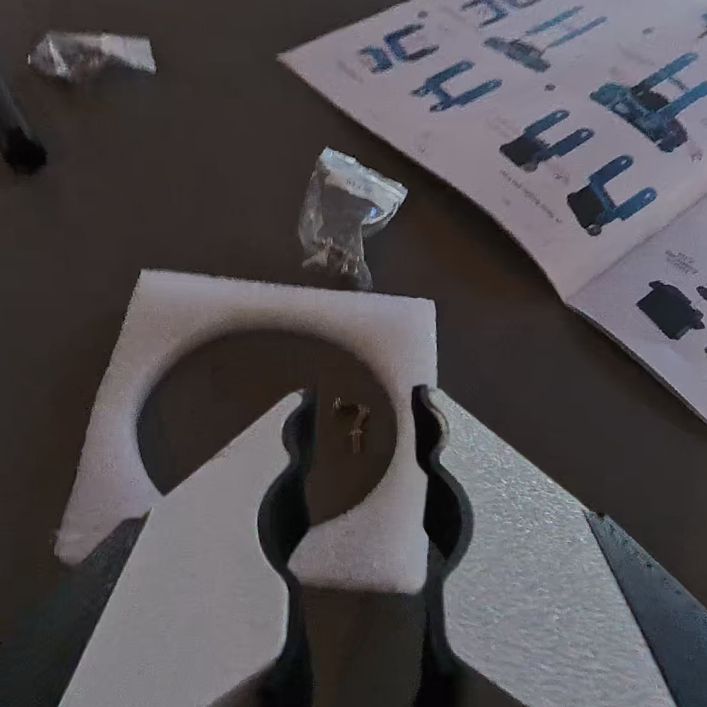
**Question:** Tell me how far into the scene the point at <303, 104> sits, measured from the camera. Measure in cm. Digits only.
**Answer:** 33.3

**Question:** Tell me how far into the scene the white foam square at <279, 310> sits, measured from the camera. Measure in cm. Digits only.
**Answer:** 24.3

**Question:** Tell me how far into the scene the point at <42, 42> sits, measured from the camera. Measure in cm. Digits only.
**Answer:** 33.2

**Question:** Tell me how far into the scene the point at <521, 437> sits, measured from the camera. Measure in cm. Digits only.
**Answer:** 22.9

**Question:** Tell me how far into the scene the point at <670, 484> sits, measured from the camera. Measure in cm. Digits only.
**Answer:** 22.0

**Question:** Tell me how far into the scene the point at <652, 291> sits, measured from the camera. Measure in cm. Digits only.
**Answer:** 27.1

